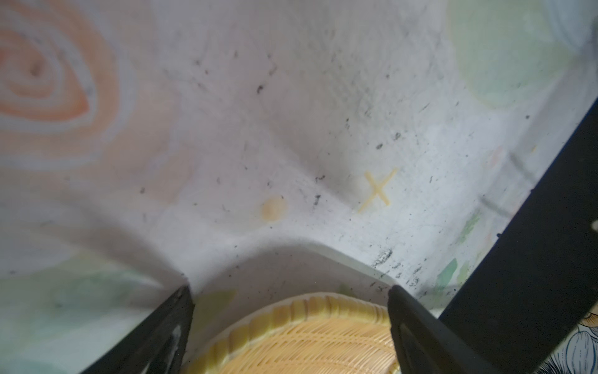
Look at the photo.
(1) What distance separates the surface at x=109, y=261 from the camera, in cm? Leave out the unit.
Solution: 7.7
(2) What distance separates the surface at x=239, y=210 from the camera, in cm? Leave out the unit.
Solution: 9.0
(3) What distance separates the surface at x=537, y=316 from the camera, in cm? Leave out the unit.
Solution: 13.0
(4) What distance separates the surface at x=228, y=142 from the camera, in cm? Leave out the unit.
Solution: 7.7
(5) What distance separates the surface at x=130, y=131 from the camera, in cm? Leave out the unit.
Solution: 6.4
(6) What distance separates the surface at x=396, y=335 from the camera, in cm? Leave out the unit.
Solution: 9.1
